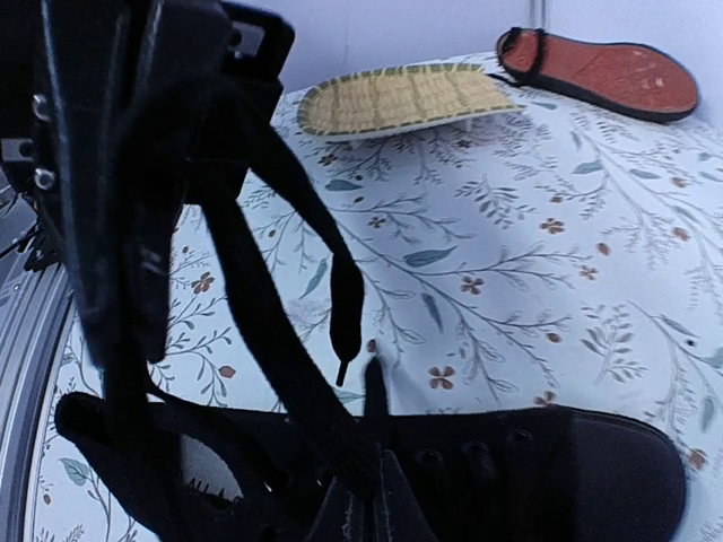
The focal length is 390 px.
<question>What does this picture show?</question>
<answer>A black gripper holds a dark lace above a dark lace-up shoe on a white surface with a leaf and flower pattern, with a woven tan item and a reddish sole-shaped item behind.</answer>
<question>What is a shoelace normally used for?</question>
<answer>Fastening a shoe.</answer>
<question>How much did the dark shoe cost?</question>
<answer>The photo can't show that.</answer>
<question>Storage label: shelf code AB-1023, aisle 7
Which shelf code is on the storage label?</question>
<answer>The shelf code is AB-1023.</answer>
<question>I need to know if the spot at pixel (86, 120) is closer than 10 centimetres to the camera. Write 1 for yes and 0 for no.</question>
<answer>1</answer>
